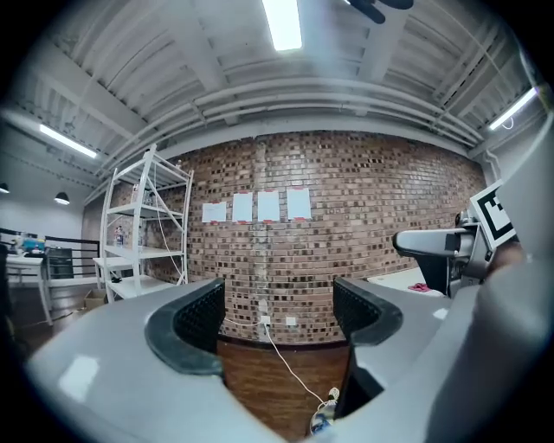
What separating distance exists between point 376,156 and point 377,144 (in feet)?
0.657

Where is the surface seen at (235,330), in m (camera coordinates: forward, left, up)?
(1.067, 0.455, -1.170)

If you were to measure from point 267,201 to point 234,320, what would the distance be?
1.268 m

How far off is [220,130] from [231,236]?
1.427 m

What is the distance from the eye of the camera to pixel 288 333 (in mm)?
1012

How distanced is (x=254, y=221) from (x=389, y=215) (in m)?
1.333

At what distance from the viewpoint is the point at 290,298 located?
107.4cm

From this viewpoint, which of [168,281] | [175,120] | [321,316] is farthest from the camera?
[175,120]

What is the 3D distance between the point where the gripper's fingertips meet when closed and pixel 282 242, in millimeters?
1069

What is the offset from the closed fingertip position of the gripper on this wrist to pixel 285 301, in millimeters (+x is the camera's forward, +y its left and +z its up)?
(964, -49, -718)

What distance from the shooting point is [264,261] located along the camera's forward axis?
115.5 cm

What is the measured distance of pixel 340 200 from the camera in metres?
1.160

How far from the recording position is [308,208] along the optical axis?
1.183 metres

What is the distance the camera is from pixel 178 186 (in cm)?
141.2

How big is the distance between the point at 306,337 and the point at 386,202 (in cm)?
154.2

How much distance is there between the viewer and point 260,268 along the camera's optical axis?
1149mm

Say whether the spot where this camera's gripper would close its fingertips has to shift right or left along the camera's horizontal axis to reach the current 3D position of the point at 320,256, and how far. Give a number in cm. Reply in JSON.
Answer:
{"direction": "right", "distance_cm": 36.3}

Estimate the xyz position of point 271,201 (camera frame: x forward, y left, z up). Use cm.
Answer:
(123.4, 7.2, 15.7)

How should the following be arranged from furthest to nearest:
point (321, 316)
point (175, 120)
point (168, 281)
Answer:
point (175, 120) > point (168, 281) > point (321, 316)

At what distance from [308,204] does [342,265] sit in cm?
63.5

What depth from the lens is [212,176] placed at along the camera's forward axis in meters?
1.368

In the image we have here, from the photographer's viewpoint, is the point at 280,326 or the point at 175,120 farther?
the point at 175,120

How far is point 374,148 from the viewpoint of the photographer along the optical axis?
1.197m

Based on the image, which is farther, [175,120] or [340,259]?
[175,120]

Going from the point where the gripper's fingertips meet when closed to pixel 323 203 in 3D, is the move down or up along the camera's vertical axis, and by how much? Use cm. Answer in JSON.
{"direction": "up", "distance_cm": 18.2}

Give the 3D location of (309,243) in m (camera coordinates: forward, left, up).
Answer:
(1.134, -0.272, -0.233)
